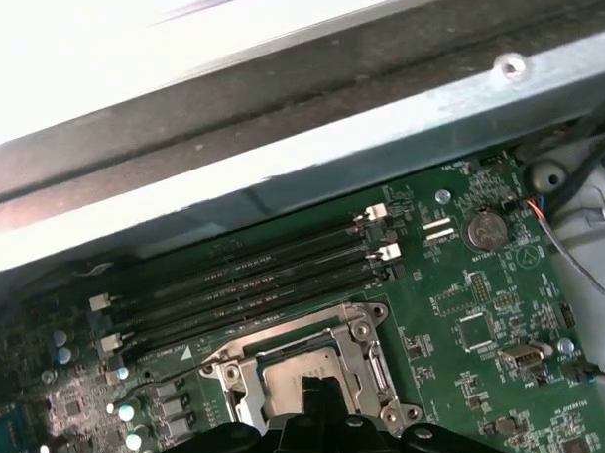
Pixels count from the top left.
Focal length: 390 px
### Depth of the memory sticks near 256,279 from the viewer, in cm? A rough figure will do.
20 centimeters.

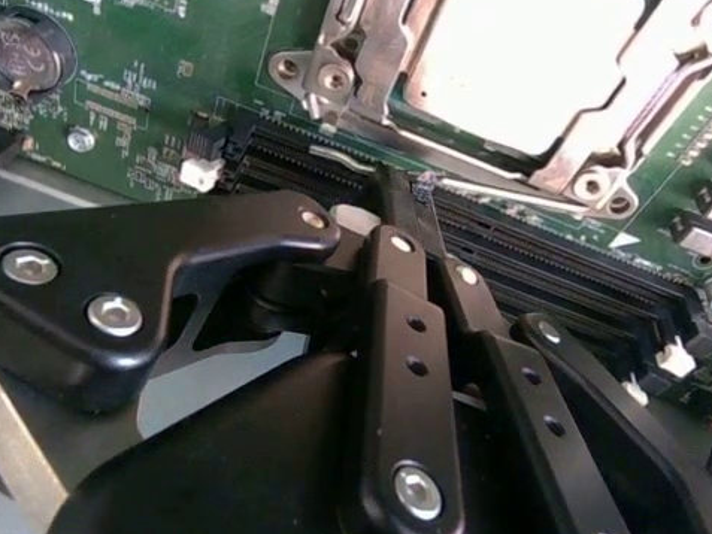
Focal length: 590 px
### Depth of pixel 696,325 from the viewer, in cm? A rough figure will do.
16 centimeters.

